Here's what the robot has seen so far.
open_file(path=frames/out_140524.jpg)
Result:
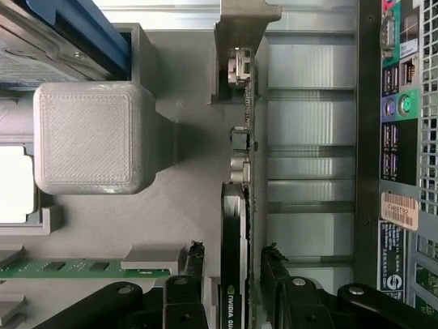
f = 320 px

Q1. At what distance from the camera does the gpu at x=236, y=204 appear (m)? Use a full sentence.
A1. Seen from the camera, the gpu at x=236, y=204 lies at a depth of 0.147 m.

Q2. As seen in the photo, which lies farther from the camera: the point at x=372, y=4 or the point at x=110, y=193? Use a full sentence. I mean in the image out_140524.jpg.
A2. Between the point at x=372, y=4 and the point at x=110, y=193, the greater distance from the camera belongs to the point at x=372, y=4.

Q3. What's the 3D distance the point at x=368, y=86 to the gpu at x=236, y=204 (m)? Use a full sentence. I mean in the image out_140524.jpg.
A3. distance from the point at x=368, y=86 to the gpu at x=236, y=204 is roughly 0.128 m

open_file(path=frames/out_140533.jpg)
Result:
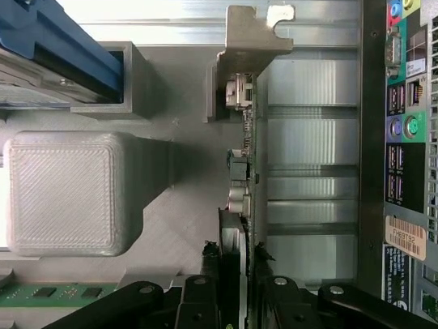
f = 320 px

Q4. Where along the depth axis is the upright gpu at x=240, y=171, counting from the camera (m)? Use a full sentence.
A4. The upright gpu at x=240, y=171 is at a depth of 0.146 m.

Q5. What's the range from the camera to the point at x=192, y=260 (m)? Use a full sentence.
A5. The estimated depth of the point at x=192, y=260 from the camera is 0.215 m.

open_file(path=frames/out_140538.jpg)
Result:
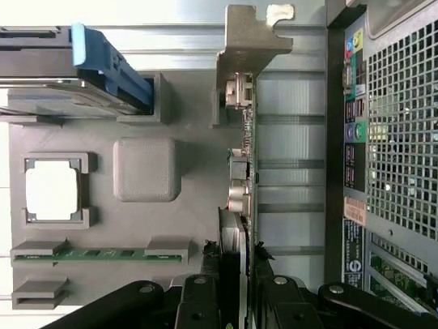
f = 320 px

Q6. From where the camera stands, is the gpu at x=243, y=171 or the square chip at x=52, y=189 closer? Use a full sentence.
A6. Of the gpu at x=243, y=171 and the square chip at x=52, y=189, nearest the camera position is the gpu.

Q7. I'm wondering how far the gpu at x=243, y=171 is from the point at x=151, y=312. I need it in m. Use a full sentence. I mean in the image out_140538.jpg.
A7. The vector from the point at x=151, y=312 to the gpu at x=243, y=171 has a length of 0.073 m.

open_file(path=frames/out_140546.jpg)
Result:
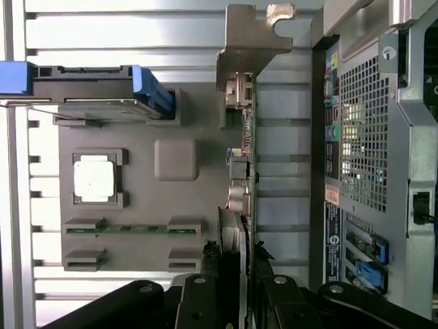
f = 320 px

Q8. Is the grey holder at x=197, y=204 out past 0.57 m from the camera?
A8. no

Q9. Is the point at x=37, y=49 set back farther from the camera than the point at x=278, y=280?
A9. yes

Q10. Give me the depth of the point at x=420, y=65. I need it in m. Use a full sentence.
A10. The estimated depth of the point at x=420, y=65 from the camera is 0.199 m.

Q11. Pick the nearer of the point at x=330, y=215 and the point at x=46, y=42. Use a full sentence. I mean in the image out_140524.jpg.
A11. Checking the point at x=330, y=215 against the point at x=46, y=42, the one with less depth is the point at x=46, y=42.

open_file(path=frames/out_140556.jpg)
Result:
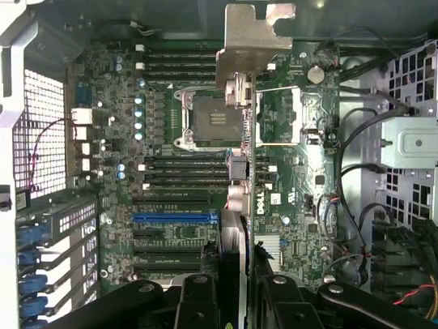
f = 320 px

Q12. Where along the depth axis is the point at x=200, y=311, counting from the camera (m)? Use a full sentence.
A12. Looking through the camera, the point at x=200, y=311 is about 0.086 m away.

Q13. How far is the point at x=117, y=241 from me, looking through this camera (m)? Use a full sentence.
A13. The range from the camera to the point at x=117, y=241 is 0.383 m.

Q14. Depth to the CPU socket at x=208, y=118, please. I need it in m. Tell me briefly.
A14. The depth of the CPU socket at x=208, y=118 is 0.371 m.

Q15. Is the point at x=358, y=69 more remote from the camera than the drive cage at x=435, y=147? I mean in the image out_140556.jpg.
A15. yes

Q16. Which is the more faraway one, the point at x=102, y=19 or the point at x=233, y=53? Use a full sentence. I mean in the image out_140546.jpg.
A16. Between the point at x=102, y=19 and the point at x=233, y=53, the one lying at greater depth is the point at x=102, y=19.

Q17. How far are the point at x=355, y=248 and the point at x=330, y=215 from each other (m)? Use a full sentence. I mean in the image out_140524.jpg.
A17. The 3D distance between the point at x=355, y=248 and the point at x=330, y=215 comes to 0.027 m.

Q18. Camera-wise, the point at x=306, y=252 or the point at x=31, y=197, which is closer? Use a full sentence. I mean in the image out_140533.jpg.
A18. Of the point at x=306, y=252 and the point at x=31, y=197, the shallower in depth is the point at x=31, y=197.

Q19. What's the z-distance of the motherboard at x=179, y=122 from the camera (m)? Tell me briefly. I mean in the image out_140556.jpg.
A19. The depth of the motherboard at x=179, y=122 is 0.372 m.

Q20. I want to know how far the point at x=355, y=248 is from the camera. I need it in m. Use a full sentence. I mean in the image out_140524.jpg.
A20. The point at x=355, y=248 lies at roughly 0.217 m from the camera.

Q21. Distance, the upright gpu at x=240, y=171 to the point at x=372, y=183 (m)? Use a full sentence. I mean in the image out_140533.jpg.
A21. From the upright gpu at x=240, y=171 to the point at x=372, y=183 it is 0.104 m.

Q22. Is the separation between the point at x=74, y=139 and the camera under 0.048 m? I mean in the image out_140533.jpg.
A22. no

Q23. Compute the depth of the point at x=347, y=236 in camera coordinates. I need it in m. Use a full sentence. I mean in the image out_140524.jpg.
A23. In camera coordinates, the point at x=347, y=236 has a depth of 0.228 m.

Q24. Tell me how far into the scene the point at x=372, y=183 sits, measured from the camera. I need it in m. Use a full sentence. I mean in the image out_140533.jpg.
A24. The point at x=372, y=183 lies at roughly 0.201 m from the camera.

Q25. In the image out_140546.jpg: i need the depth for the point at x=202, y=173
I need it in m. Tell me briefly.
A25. The camera depth at the point at x=202, y=173 is 0.355 m.

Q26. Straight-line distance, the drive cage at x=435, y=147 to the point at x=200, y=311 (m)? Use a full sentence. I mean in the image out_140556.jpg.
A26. The real-world distance between the drive cage at x=435, y=147 and the point at x=200, y=311 is approximately 0.302 m.

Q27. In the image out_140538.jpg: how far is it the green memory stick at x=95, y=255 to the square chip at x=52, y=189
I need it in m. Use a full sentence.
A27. In the real scene, the green memory stick at x=95, y=255 and the square chip at x=52, y=189 are separated by 0.065 m, point to point.

